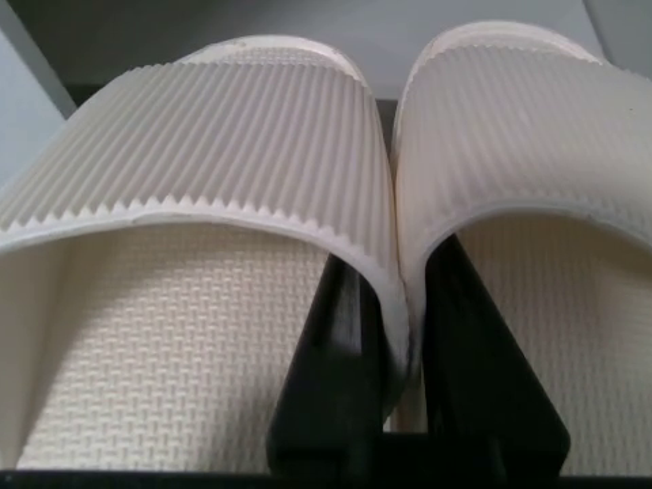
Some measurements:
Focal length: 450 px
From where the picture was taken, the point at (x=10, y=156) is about 23 centimeters away.
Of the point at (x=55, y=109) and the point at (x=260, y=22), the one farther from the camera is the point at (x=260, y=22).
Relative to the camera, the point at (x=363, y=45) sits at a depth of 26 centimeters.
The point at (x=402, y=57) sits 26 centimeters from the camera.
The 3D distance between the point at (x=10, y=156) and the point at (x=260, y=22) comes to 17 centimeters.
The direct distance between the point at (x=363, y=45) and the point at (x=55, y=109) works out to 17 centimeters.
